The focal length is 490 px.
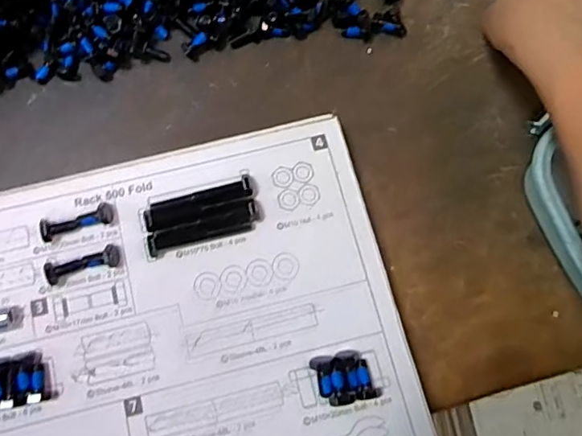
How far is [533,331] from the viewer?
43.5 centimetres

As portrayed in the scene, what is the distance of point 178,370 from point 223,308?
5.4cm

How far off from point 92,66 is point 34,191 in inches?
4.88

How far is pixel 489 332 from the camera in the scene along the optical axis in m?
0.432

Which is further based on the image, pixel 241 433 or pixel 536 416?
pixel 536 416

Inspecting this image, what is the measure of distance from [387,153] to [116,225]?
23.8 cm

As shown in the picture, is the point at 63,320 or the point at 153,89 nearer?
the point at 63,320

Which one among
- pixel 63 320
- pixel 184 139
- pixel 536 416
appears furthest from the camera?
pixel 536 416

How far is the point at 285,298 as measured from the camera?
384mm

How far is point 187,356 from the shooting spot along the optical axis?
14.60 inches

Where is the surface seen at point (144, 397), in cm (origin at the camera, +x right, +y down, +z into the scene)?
(-10.7, 12.8, 36.5)

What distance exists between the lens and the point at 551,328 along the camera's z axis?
0.435 metres

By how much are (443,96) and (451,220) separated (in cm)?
11.2

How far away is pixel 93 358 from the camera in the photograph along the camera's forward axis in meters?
0.366

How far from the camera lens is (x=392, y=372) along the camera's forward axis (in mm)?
384

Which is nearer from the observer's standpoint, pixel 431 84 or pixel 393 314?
pixel 393 314

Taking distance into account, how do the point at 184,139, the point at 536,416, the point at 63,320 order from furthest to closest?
the point at 536,416 → the point at 184,139 → the point at 63,320

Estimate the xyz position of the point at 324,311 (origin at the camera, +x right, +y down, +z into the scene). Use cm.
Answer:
(2.4, 6.8, 38.5)

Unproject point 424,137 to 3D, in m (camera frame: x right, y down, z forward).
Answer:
(0.116, -0.073, 0.442)

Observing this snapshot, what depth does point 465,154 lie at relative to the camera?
1.470ft

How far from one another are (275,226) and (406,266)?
0.119 m

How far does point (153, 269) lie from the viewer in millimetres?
375

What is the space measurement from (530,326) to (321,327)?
178mm
